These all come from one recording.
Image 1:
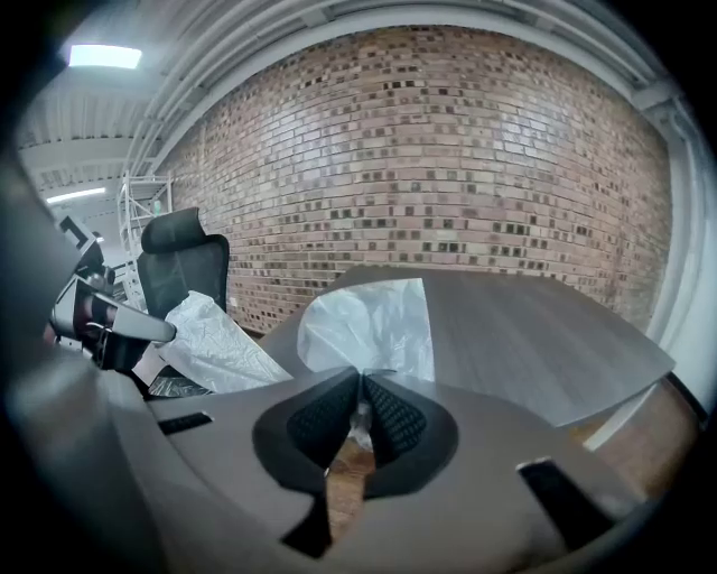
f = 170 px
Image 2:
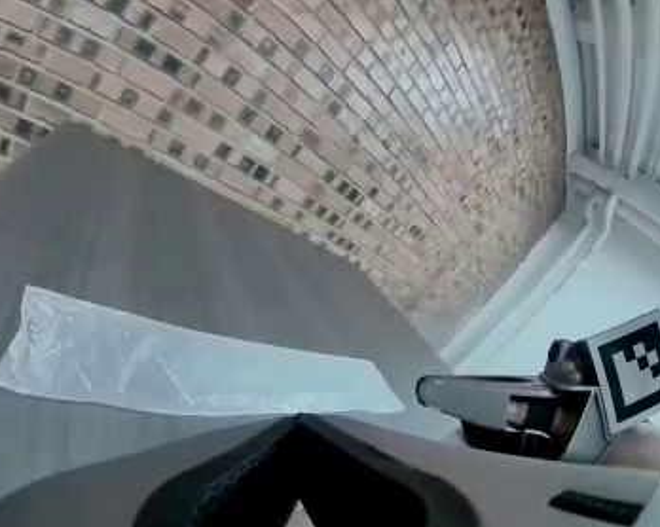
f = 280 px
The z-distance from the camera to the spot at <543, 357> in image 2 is 225.3 cm.
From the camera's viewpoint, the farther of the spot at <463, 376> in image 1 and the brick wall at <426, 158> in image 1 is the brick wall at <426, 158> in image 1.
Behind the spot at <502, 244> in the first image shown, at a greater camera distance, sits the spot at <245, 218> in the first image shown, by 37.8 cm.
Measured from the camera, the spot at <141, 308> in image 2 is 26.5 cm away.
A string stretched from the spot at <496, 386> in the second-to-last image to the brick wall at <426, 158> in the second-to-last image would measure 90.1 cm.
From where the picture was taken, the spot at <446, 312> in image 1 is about 40.6 cm away.
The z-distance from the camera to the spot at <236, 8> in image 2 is 52.8 cm.
